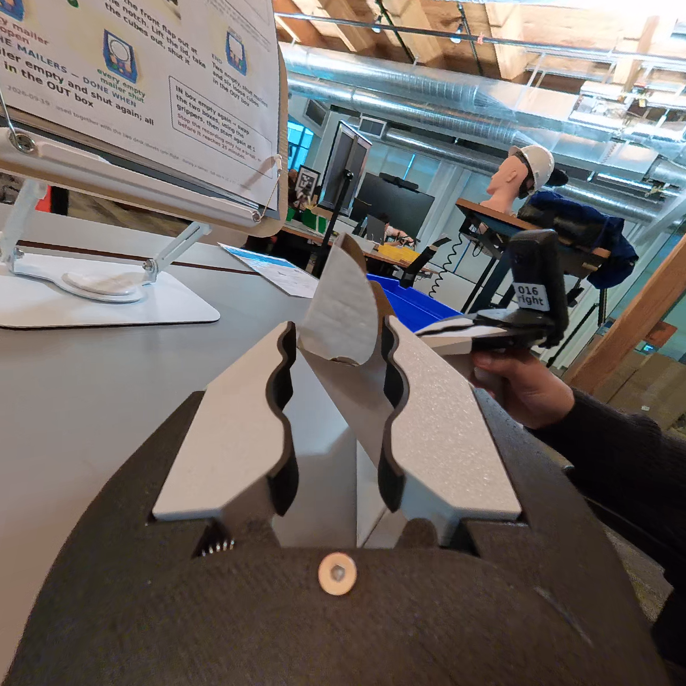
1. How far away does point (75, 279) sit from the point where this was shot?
0.339 meters
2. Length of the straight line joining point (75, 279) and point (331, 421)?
0.308 meters
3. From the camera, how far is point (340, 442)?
0.292 meters
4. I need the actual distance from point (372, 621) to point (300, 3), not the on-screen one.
6.754 meters
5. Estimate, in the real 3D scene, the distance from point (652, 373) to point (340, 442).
4.509 meters
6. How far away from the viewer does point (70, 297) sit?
0.323 meters
